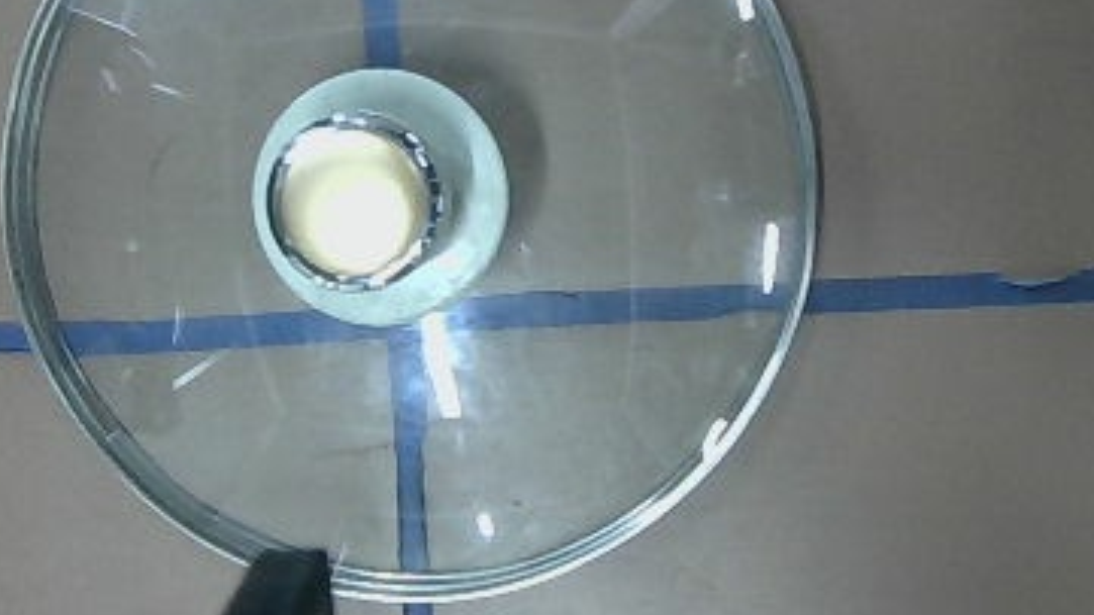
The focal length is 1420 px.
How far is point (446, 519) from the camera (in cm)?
42.1
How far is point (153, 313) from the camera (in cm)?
42.1
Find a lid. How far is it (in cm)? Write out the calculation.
Pixel: (571, 280)
Opposite edges: (22, 50), (797, 322)
Size in pixels = √((797 − 22)² + (322 − 50)²) = 821 px
Actual size ≈ 23.8 cm
Depth = focal length × actual size ÷ size in pixels = 1420 × 23.8 ÷ 821 = 41.2 cm
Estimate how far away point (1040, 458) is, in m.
0.411
